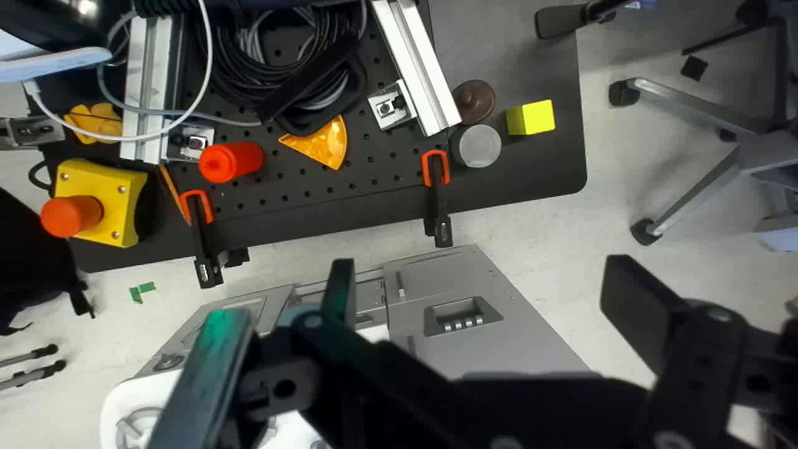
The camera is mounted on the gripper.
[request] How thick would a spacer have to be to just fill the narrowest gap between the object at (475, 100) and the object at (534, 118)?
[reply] 1.8 cm
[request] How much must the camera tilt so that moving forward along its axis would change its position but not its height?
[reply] 75°
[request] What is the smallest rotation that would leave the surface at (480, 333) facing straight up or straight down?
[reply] 87°
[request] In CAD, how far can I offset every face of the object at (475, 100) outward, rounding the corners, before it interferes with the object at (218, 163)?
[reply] 21.3 cm
